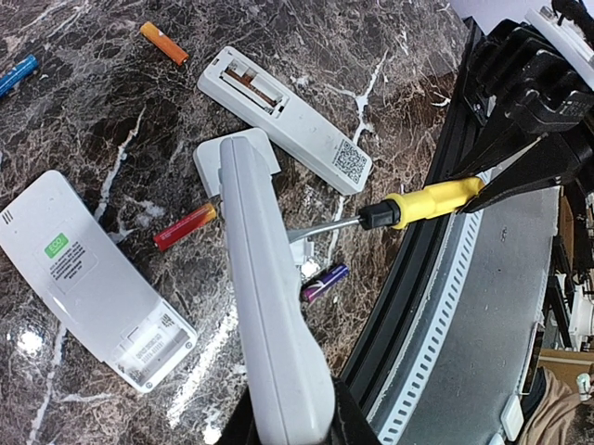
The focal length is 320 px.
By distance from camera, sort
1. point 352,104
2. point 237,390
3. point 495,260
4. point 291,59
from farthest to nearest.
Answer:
1. point 495,260
2. point 352,104
3. point 291,59
4. point 237,390

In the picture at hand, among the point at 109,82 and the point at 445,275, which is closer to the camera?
the point at 109,82

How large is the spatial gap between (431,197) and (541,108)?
0.320ft

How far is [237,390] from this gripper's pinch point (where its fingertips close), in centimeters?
13.3

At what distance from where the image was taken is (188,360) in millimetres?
188

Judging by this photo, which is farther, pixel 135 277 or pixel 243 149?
pixel 135 277

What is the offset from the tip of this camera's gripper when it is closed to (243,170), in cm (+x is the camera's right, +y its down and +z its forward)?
(-1.6, -7.0, 0.1)

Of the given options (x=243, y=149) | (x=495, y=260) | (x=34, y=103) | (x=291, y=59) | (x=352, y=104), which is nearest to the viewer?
(x=243, y=149)

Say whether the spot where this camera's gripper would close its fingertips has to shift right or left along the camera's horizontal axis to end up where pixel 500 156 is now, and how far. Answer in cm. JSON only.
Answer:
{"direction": "right", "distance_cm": 11.6}

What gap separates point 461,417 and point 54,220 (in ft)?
1.628

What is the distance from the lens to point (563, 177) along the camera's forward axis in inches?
4.68

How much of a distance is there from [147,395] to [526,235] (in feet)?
2.044

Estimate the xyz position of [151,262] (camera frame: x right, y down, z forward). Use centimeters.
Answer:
(-8.5, 2.4, 18.4)

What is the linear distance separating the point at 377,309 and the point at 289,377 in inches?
9.03

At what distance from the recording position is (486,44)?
7.3cm

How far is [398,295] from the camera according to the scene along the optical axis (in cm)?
28.7

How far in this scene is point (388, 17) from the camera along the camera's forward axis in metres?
0.334

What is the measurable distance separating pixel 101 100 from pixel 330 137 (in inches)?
6.56

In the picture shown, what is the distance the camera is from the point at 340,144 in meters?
0.238

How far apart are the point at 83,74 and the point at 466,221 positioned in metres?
0.417

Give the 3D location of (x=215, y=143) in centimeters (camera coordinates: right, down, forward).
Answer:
(-4.8, -5.3, 20.0)

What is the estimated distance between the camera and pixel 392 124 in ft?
1.002

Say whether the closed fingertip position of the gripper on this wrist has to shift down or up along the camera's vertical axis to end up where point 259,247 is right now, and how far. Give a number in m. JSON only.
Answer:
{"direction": "up", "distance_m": 0.048}

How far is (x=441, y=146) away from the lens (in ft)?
1.147

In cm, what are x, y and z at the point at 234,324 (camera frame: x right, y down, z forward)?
(-3.7, 6.8, 20.6)

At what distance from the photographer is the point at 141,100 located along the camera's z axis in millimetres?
186

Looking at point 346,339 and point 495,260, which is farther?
point 495,260
